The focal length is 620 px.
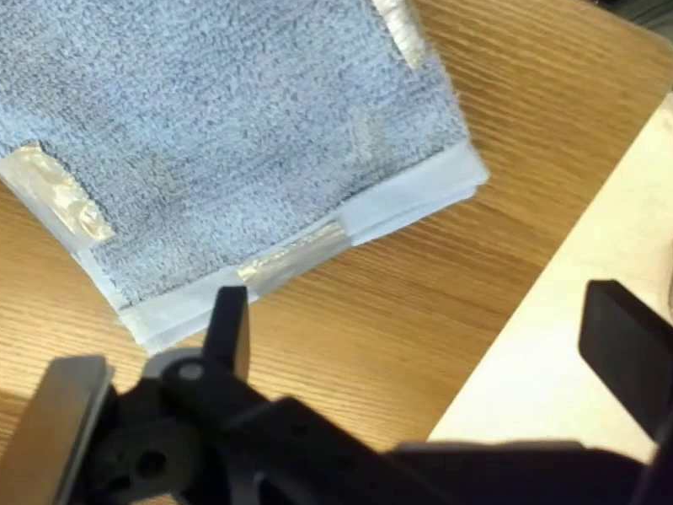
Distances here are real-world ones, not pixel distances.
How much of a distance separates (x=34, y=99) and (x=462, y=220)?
0.639ft

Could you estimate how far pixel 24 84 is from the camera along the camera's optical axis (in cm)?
23.4

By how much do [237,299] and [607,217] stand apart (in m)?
1.114

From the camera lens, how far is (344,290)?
1.036 ft

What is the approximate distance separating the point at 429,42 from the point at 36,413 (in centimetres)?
19.7

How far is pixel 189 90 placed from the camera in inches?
9.54

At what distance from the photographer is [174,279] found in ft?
0.904

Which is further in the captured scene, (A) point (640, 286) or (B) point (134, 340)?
(A) point (640, 286)

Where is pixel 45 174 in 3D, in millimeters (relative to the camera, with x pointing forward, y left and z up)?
(252, 121, 32)

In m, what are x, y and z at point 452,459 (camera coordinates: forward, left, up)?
(0.096, -0.018, -0.032)

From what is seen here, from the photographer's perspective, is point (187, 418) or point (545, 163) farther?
point (545, 163)

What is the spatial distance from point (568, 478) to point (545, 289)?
3.848ft

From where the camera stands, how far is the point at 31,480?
8.6 centimetres

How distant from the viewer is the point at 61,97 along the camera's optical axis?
0.238 m

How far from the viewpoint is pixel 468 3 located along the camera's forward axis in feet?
0.813

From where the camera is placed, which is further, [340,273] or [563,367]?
[563,367]

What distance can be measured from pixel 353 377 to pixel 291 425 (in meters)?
0.258

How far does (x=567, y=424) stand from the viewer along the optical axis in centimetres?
138.7

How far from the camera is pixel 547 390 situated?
1.337m

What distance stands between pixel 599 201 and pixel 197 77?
3.342 ft

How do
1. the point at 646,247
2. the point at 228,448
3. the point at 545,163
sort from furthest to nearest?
the point at 646,247
the point at 545,163
the point at 228,448

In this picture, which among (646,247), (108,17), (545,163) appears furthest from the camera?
(646,247)

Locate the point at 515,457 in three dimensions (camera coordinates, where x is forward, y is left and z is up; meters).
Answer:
(0.097, -0.028, -0.031)
